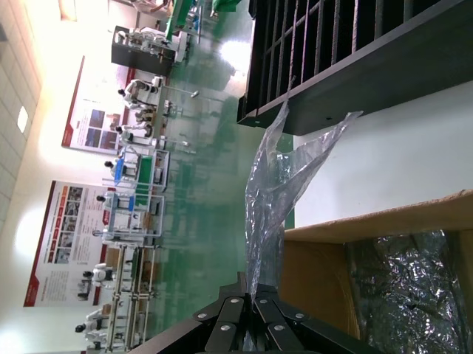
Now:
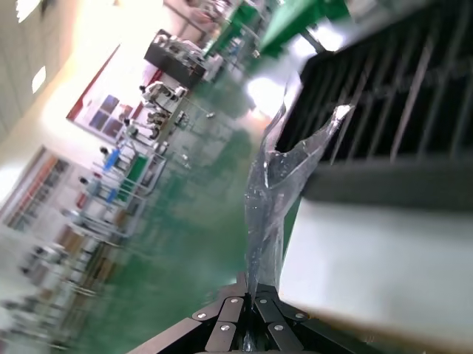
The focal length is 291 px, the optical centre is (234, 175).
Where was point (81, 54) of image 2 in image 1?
[51, 79]
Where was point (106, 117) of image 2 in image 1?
[98, 132]
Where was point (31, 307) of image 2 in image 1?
[98, 324]
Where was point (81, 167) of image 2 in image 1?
[93, 186]
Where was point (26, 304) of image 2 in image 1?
[93, 323]
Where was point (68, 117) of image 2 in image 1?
[63, 145]
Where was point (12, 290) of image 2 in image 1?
[77, 316]
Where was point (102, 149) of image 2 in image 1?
[106, 163]
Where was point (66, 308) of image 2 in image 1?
[129, 315]
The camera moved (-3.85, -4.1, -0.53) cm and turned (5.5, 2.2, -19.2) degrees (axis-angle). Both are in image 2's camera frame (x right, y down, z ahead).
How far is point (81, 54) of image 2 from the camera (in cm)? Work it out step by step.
In image 1: (51, 79)
Lens distortion: small
Corrected for the turn = (51, 79) rotated by (-5.5, -2.2, 19.2) degrees = (79, 52)
Disparity in x = 79 - 81 = -2 px, too small to triangulate
Depth ≈ 742.0 cm
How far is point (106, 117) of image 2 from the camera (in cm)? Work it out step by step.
In image 1: (98, 132)
Lens distortion: small
Corrected for the turn = (98, 132) rotated by (-5.5, -2.2, 19.2) degrees = (104, 115)
Disparity in x = 104 - 106 = -2 px, too small to triangulate
Depth ≈ 748.5 cm
